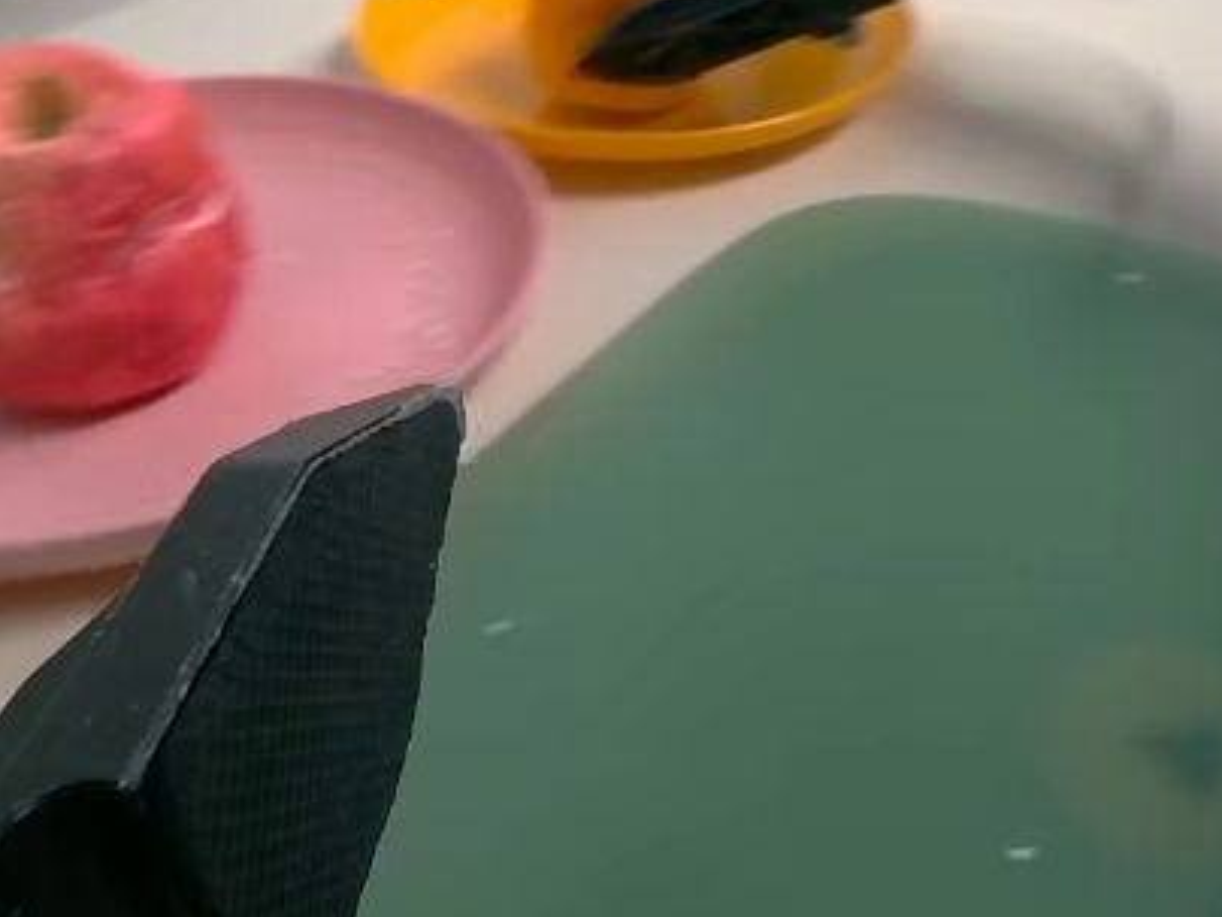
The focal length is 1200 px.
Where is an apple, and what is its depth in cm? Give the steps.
Position in the image: (58, 240)
Edge pixels: (23, 411), (96, 52)
Span in the image = √((96 - 23)² + (411 - 52)²) = 366 px
Physical span ≈ 8.0 cm
Depth = focal length · physical span / span in the image = 1200 · 8.0 / 366 = 26.2 cm
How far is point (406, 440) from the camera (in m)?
0.088
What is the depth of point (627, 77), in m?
0.381
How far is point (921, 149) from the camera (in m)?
0.386
